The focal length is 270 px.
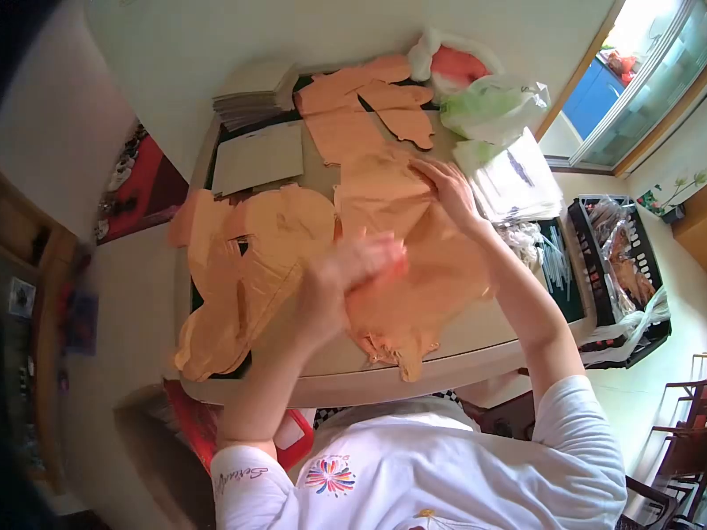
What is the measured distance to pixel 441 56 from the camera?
2.026 ft

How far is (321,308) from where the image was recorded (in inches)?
9.46

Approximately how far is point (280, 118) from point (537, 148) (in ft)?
2.353

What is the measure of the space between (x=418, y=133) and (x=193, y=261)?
0.589 m

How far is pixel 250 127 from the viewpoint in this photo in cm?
59.8

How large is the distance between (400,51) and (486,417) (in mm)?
1252

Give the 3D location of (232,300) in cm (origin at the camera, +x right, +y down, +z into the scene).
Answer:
(-23.6, 6.7, 48.7)

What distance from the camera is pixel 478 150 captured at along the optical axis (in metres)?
0.542

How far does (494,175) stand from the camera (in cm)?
52.4

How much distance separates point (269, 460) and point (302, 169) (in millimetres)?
532

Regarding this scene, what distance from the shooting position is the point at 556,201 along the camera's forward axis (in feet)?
1.637

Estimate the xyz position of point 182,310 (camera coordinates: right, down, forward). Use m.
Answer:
(-0.362, 0.094, 0.482)

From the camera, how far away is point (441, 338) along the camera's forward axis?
431mm

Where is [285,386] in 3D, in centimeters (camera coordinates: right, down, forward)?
(-8.4, 14.4, 29.6)

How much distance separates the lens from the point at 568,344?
26.1 centimetres

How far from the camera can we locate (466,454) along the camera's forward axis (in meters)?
0.253

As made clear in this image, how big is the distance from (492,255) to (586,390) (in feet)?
0.753

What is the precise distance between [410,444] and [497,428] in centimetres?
56.3
